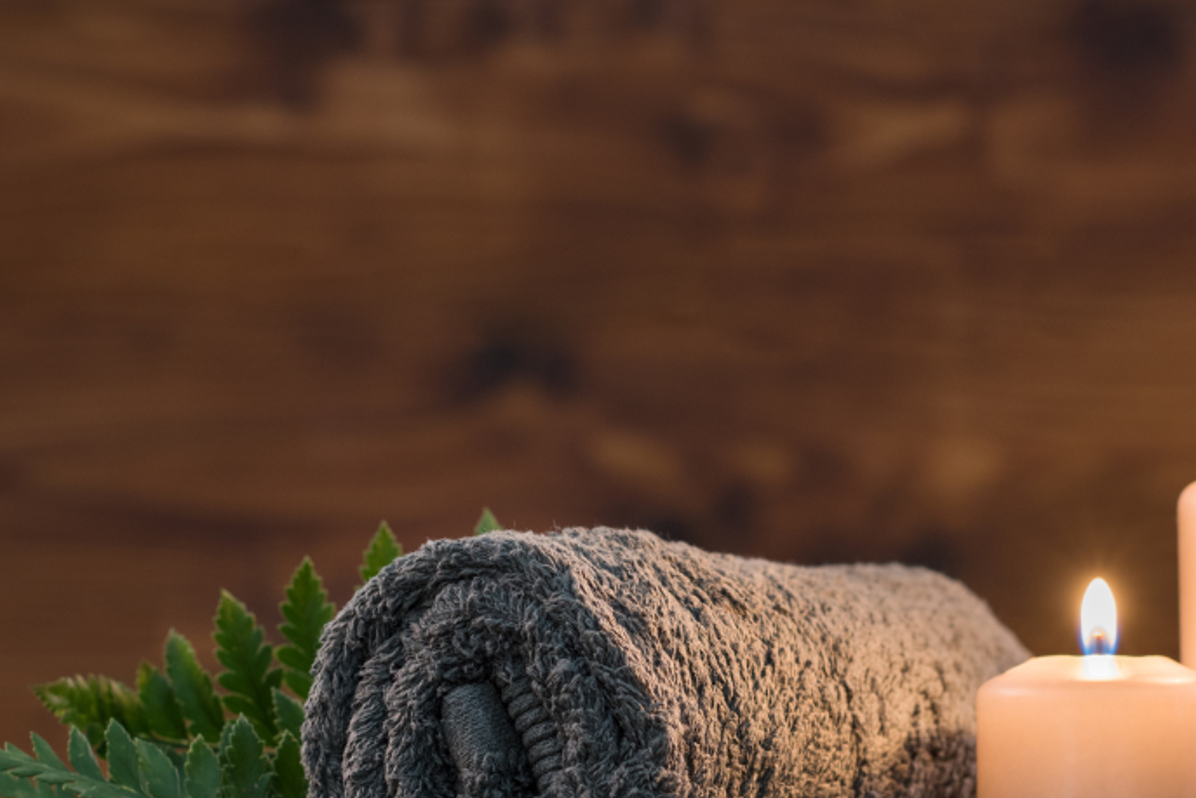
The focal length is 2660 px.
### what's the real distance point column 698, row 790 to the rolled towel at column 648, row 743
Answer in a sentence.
Point column 698, row 790 and the rolled towel at column 648, row 743 sit about 20 mm from each other.

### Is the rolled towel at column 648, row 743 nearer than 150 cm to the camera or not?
yes

